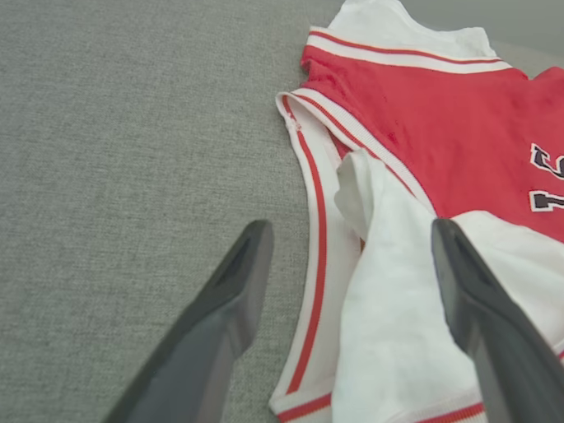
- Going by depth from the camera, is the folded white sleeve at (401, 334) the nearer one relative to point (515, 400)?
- nope
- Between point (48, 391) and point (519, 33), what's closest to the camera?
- Looking at point (48, 391) and point (519, 33), the camera sits closer to point (48, 391).
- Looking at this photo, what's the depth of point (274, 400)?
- The camera is separated from point (274, 400) by 144 millimetres.
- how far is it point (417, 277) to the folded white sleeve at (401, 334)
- Taking depth into account, point (417, 277) and the folded white sleeve at (401, 334) are 22 millimetres apart.
